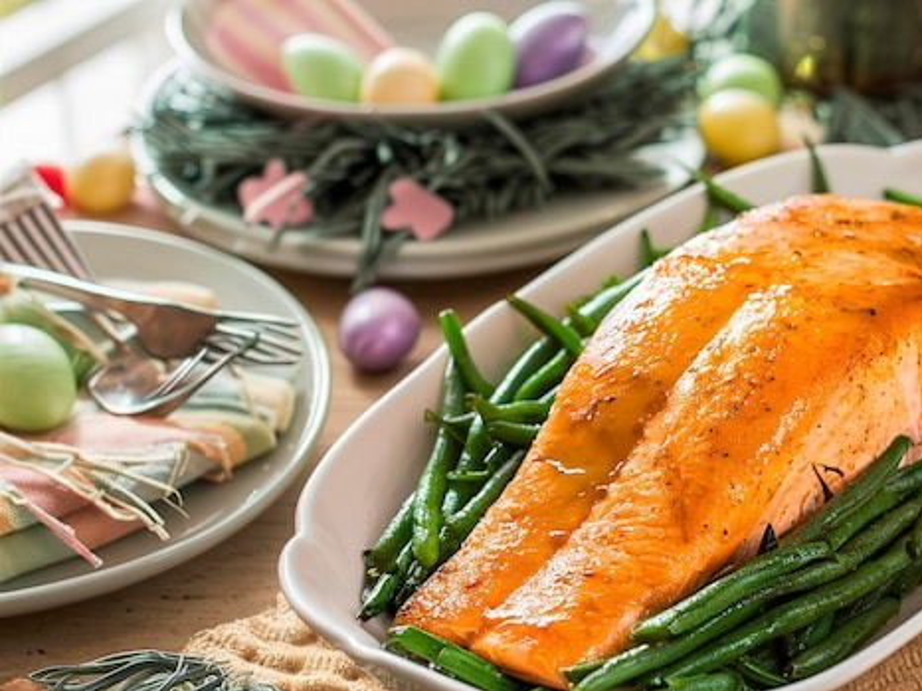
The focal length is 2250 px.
what is distance of the small decorative egg @ (x=475, y=58) to the camera
Round it.
45 inches

What's the distance from my viewpoint to the green bean @ (x=782, y=571)? Round it.
32 inches

distance camera the roasted salmon fillet
Round it.
33 inches

how far away is the shallow white dish @ (x=495, y=337) from the camera in this shot
Round it.
38 inches

What is the direct line distance between the small decorative egg @ (x=475, y=58) and the green bean @ (x=782, y=571)? Round it.
17 inches

